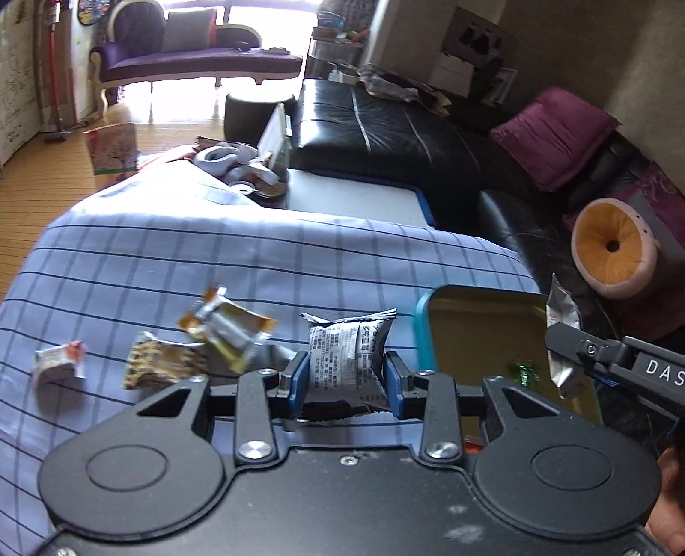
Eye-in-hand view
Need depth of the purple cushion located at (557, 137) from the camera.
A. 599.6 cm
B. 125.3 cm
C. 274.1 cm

B. 125.3 cm

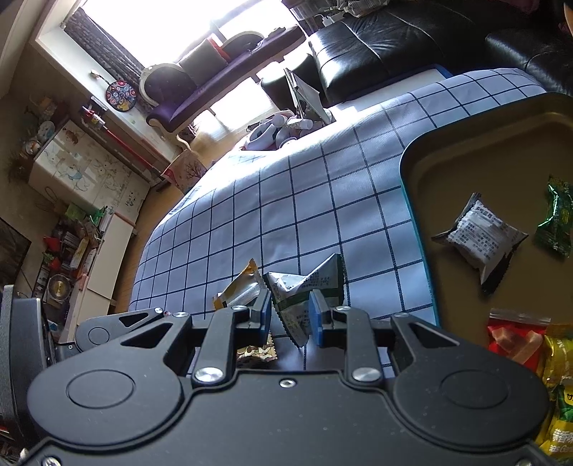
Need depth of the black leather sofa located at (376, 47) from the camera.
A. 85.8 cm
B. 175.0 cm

A. 85.8 cm

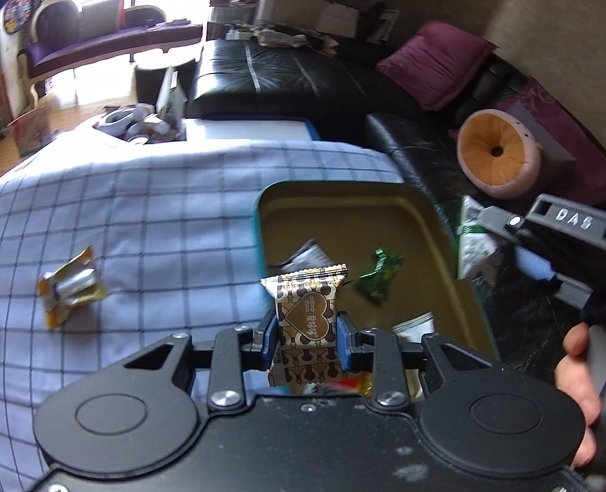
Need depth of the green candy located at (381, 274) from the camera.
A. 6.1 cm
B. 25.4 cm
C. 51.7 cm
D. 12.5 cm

B. 25.4 cm

